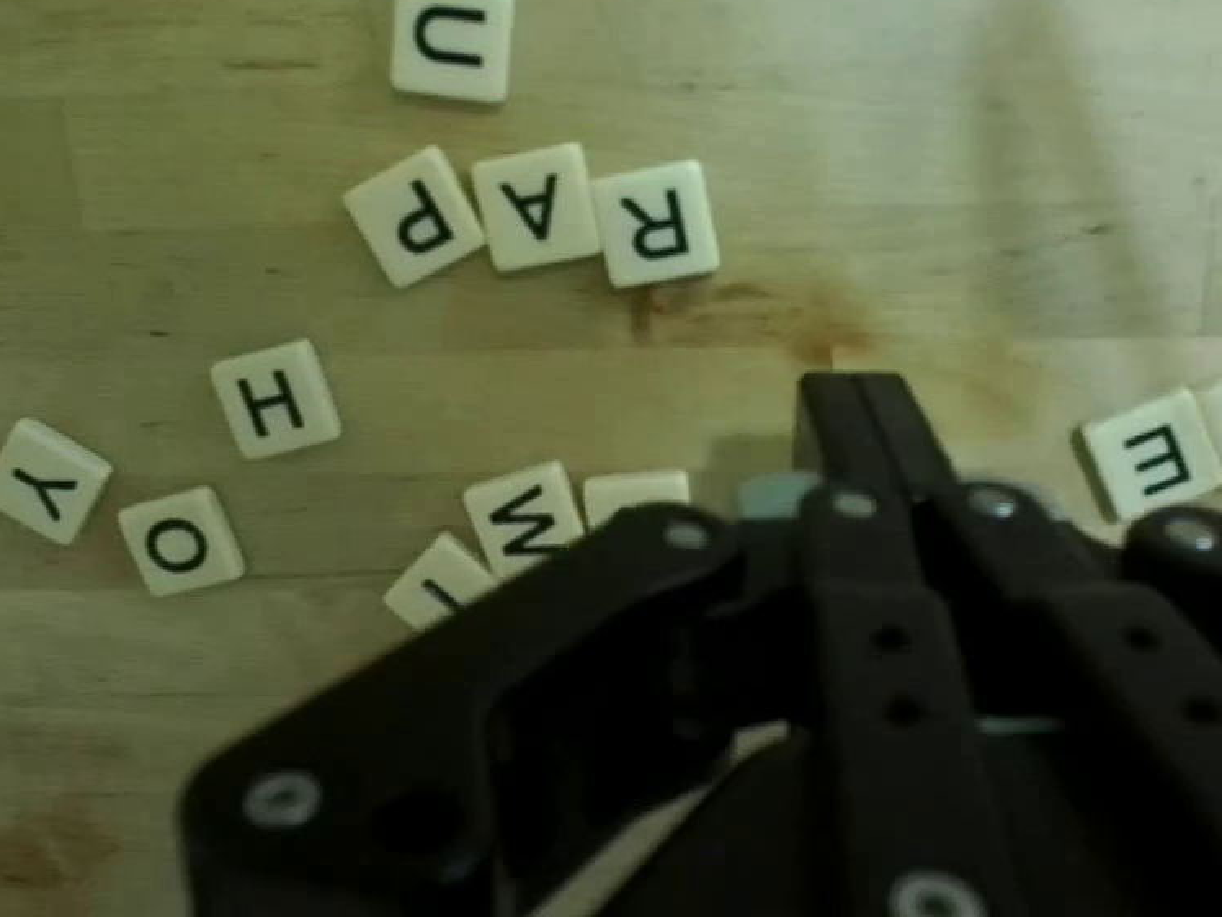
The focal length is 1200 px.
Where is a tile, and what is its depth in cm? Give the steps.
Location: (414, 211)
Opposite edges: (389, 169), (442, 268)
Span in pixels = √((442 − 389)² + (268 − 169)²) = 112 px
Real span ≈ 1.9 cm
Distance from the camera = focal length × real span ÷ span in pixels = 1200 × 1.9 ÷ 112 = 20.4 cm
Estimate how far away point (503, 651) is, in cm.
10.2
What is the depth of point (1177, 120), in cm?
19.0
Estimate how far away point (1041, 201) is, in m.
0.195
